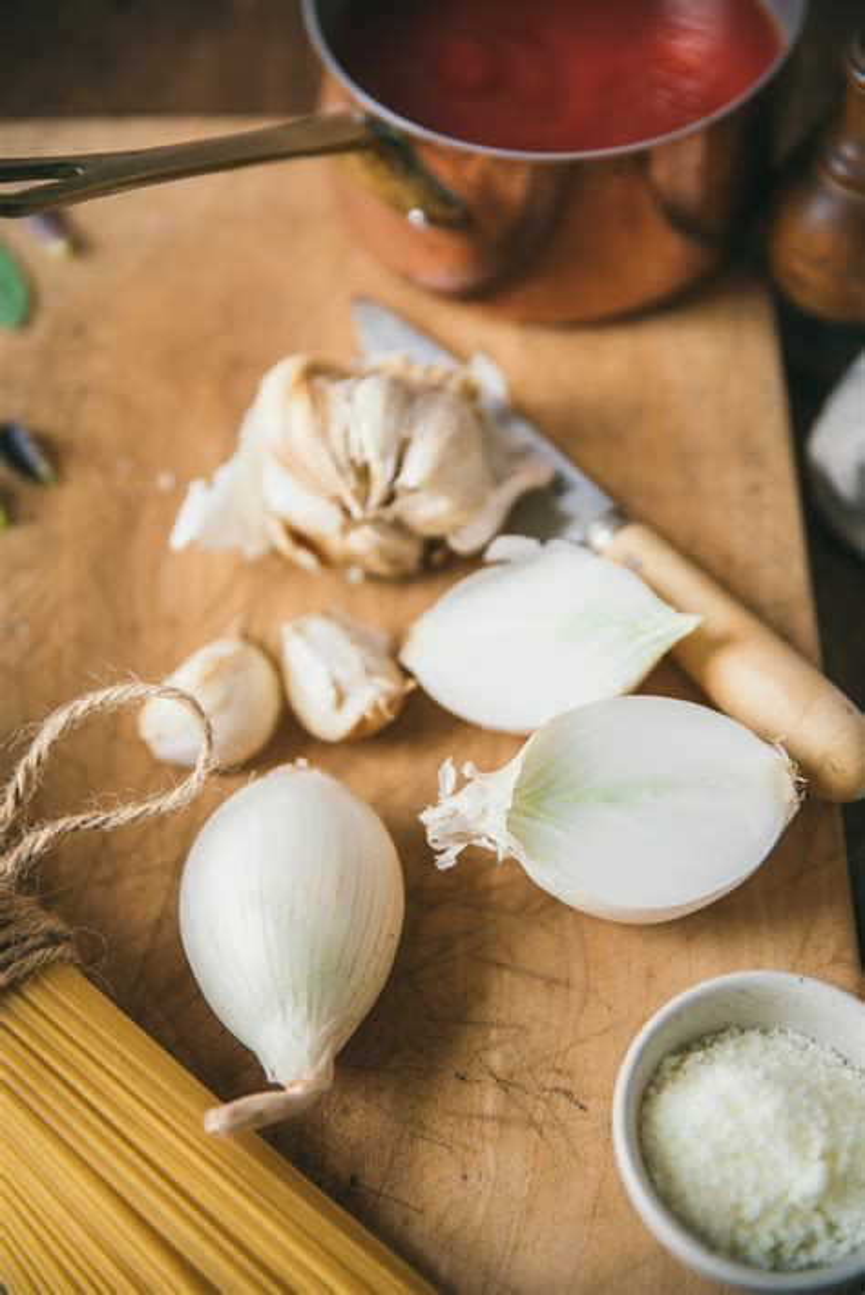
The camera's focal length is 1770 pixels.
Operator: what length is the garlic bulb @ (360, 469)
A) 160 mm
B) 90 mm
Robot: B
Operator: What's the camera depth reading for the knife blade @ (515, 429)?
A) 469 mm
B) 1233 mm
C) 761 mm
D) 290 mm
Robot: A
